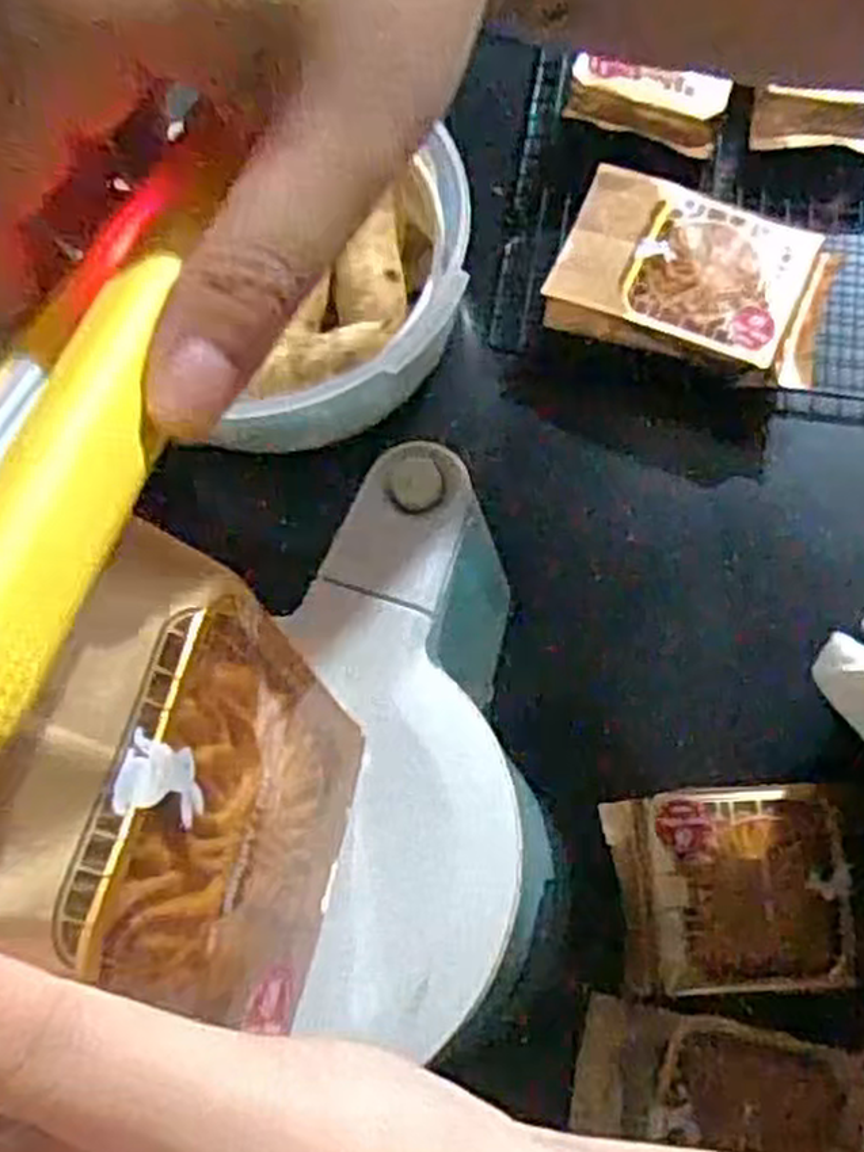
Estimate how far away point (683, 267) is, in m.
0.562
